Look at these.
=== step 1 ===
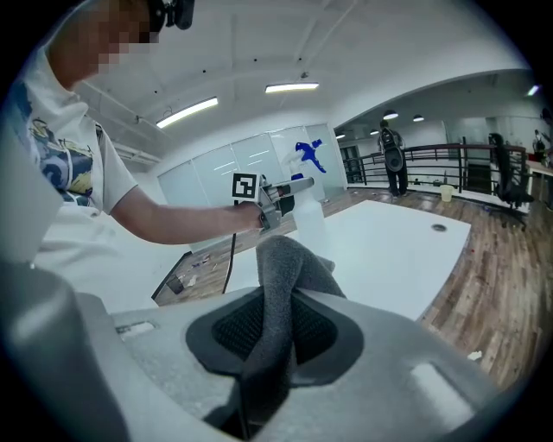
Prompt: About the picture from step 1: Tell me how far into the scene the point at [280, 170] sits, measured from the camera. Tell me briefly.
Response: 11.6 ft from the camera.

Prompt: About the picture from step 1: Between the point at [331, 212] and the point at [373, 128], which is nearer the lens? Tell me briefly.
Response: It looks like the point at [331, 212] is nearer.

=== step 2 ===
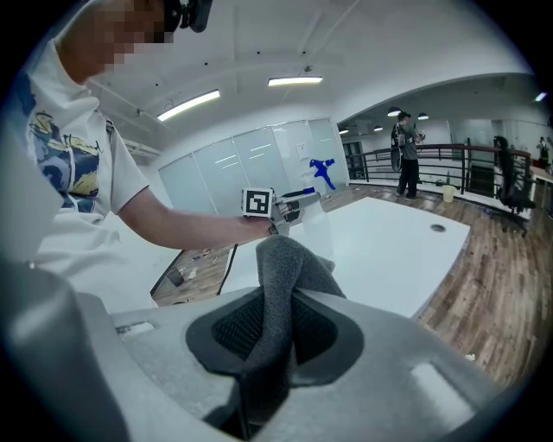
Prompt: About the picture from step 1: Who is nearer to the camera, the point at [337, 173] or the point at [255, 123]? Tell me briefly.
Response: It looks like the point at [255, 123] is nearer.

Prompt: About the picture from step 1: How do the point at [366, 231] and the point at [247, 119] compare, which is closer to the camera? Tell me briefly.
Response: The nearer one is the point at [366, 231].

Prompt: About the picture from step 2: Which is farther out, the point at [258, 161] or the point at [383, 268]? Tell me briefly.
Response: The point at [258, 161] is further away.

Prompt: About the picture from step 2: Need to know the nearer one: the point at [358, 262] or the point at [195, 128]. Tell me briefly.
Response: Should be the point at [358, 262].

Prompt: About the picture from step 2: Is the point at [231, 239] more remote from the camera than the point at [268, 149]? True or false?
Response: false

